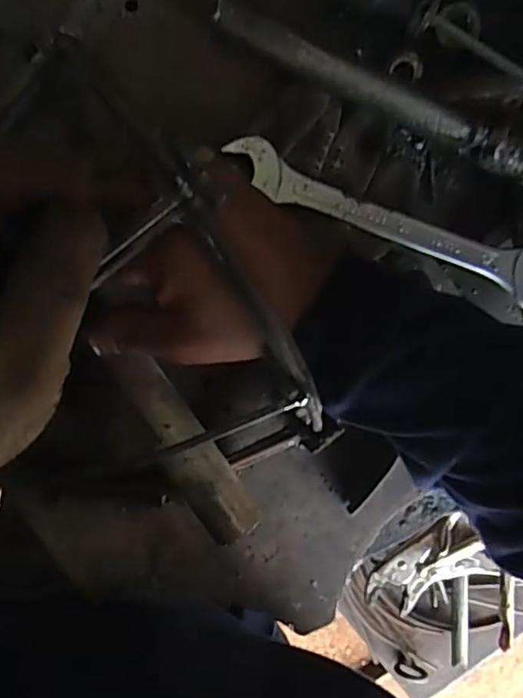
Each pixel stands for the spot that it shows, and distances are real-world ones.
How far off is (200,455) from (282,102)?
8.06 inches

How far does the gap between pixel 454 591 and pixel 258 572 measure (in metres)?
0.407

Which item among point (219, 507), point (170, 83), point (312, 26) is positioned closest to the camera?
point (219, 507)

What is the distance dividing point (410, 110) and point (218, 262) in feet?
0.579

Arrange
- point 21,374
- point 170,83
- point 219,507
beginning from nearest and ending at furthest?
point 21,374, point 219,507, point 170,83

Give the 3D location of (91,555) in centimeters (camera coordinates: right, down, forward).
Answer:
(-10.7, 13.0, 36.5)

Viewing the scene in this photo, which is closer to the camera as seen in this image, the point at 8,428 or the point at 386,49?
the point at 8,428

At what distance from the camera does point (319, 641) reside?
1260mm

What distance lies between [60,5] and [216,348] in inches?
8.78

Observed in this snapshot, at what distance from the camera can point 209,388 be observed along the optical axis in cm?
38.9

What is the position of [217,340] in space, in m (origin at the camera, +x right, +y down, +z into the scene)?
(-0.021, -0.002, 0.287)

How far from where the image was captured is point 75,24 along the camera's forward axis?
1.197ft

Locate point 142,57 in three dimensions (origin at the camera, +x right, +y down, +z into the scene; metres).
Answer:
(-0.068, -0.161, 0.365)

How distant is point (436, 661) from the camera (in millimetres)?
697

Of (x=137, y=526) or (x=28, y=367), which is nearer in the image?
(x=28, y=367)

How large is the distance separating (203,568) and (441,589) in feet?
1.398

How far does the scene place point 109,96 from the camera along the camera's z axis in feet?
1.189

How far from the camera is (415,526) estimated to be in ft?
1.340

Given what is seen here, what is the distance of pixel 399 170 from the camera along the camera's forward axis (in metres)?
0.388

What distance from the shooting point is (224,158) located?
0.358m

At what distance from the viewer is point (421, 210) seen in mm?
393

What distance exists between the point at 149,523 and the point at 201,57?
27.1cm

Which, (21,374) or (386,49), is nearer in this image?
(21,374)
